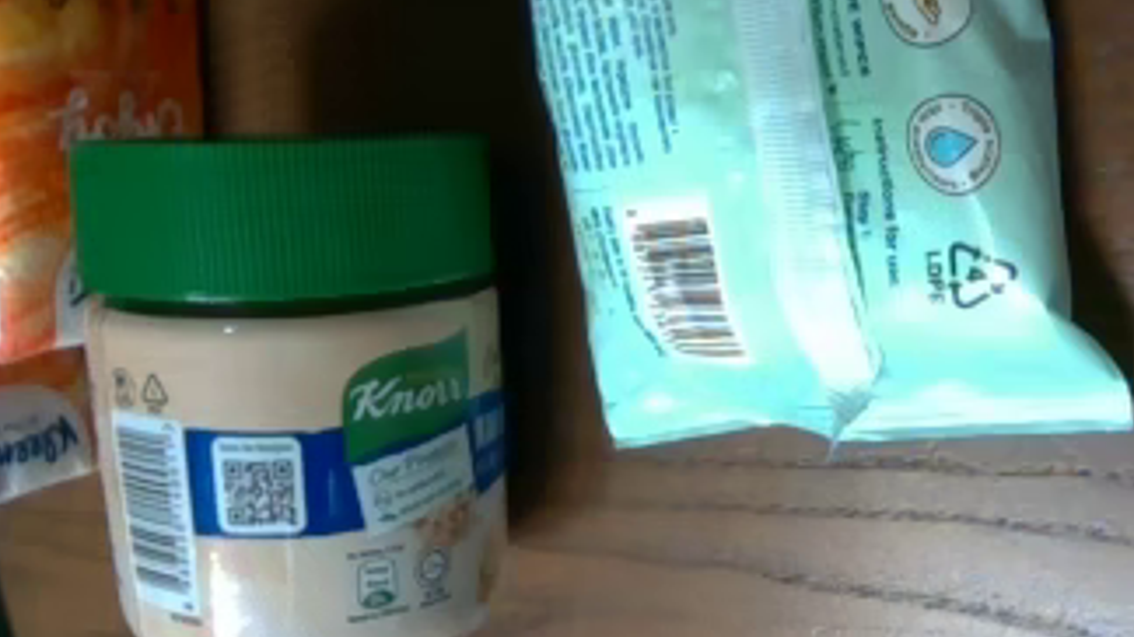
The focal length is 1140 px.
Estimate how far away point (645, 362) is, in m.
0.188
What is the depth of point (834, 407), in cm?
17.3
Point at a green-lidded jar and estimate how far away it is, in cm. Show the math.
Position in the image: (288, 257)
Edges: (113, 415), (497, 385)
Span in the image = √((497 − 113)² + (415 − 385)²) = 385 px
Physical span ≈ 5.8 cm
Distance from the camera = focal length × physical span / span in the image = 1140 × 5.8 / 385 = 17.2 cm
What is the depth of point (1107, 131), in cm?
15.8
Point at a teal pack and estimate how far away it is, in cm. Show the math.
Position in the image: (792, 40)
Edges: (560, 158), (1052, 65)
Span in the image = √((1052 − 560)² + (158 − 65)²) = 501 px
Physical span ≈ 7.2 cm
Distance from the camera = focal length × physical span / span in the image = 1140 × 7.2 / 501 = 16.4 cm
